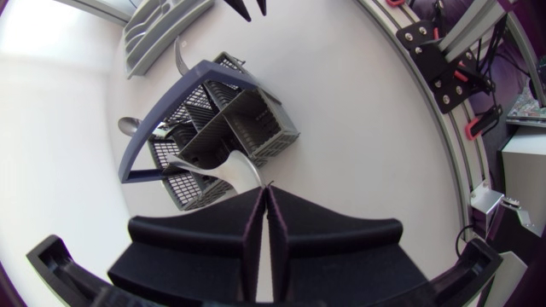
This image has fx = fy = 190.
**Please verify whether the lens is less than 200 mm from the organizer at column 162, row 30.
a. No
b. Yes**
a

**Between the basket at column 223, row 119 and pixel column 304, row 31, which is further from where the shot was taken?
a. the basket at column 223, row 119
b. pixel column 304, row 31**
b

**Pixel column 288, row 37 is how far from the camera?
a. 70 mm
b. 345 mm
c. 119 mm
d. 203 mm**
b

